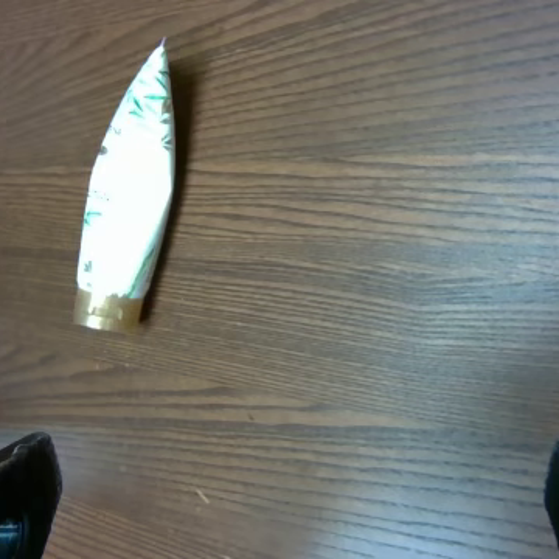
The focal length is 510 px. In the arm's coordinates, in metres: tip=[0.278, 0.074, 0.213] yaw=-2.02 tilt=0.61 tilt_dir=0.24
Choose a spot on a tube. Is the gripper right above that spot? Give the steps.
Tube: at (129, 193)
Going straight down, the gripper lands at: (452, 346)
Gap right in the image ≈ -0.219 m
Gap up in the image ≈ 0.101 m
Image right, in the arm's axes = (cos(yaw), sin(yaw)) = (cos(-2.02), sin(-2.02)) = (-0.434, -0.901)
Image up, in the arm's axes = (-sin(yaw), cos(yaw)) = (0.901, -0.434)
Move = gap right × image right + gap up × image up = -0.219 × (-0.434, -0.901) + 0.101 × (0.901, -0.434) = (0.186, 0.153) m
Target = tip + move = (0.278, 0.074) + (0.186, 0.153) = (0.464, 0.227) m
Length of the move = √(0.186² + 0.153²) = 0.241 m
Lined up (within 0.02 m)? 0.241 ≥ 0.02, so no
